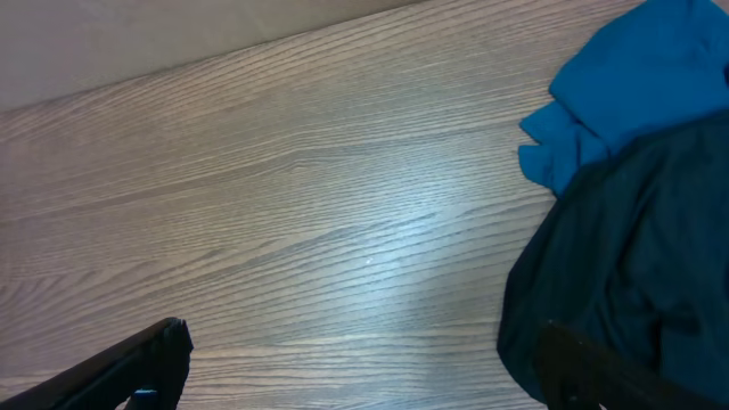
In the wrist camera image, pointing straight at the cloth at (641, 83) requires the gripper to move up.
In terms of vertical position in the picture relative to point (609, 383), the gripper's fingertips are further up.
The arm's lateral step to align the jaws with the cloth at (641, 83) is 27.1 centimeters to the right.
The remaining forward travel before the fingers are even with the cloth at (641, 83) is 30.3 centimeters.
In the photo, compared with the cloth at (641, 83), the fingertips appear lower.
